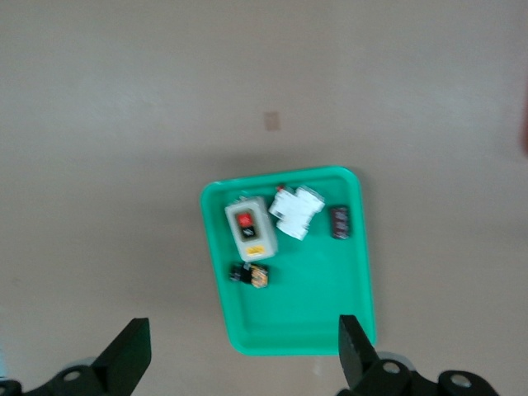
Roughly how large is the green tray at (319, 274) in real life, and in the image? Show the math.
Physical size ≈ 26.2 cm
Opposite edges: (215, 274), (367, 256)
Apparent size = √((367 − 215)² + (274 − 256)²) = 153 px
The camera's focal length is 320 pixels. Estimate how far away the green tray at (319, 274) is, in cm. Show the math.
Distance = focal length × physical size / apparent size = 320 × 26.2 / 153 = 54.8 cm
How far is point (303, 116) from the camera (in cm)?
50.2
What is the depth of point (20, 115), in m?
0.611
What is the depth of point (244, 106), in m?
0.517
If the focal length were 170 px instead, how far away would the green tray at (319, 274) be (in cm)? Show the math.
Distance = focal length × physical size / apparent size = 170 × 26.2 / 153 = 29.1 cm
